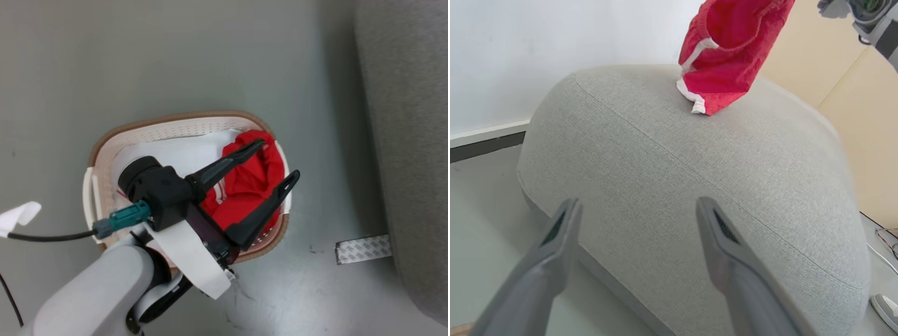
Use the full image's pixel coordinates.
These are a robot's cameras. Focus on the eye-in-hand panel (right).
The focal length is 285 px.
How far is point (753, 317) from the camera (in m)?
0.06
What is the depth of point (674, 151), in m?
0.39
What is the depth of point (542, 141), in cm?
45.8
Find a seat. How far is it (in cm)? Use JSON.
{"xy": [666, 195], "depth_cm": 37.6}
